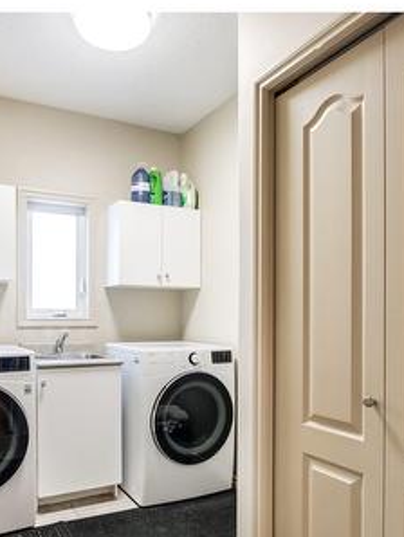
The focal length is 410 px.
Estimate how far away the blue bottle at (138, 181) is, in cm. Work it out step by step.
Endpoints: (140, 164), (139, 202)
True size ≈ 28.7 cm
Size in the image = √((140 - 139)² + (202 - 164)²) = 38 px
Depth = focal length × true size / size in the image = 410 × 28.7 / 38 = 309.7 cm
